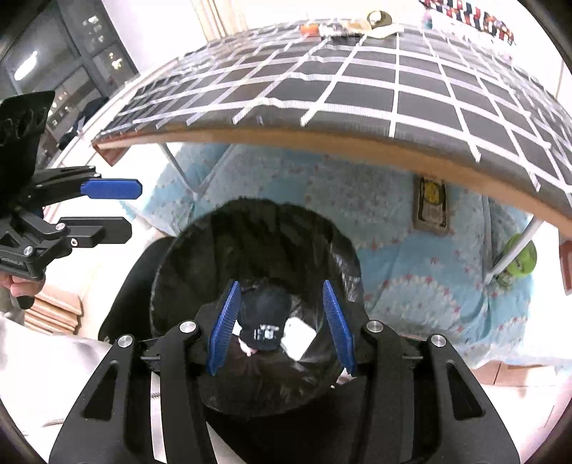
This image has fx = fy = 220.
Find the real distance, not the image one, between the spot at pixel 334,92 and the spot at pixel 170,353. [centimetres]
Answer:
16.7
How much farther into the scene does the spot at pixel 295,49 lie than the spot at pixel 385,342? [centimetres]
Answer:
13.0
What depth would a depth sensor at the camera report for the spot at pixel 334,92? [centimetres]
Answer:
12.1
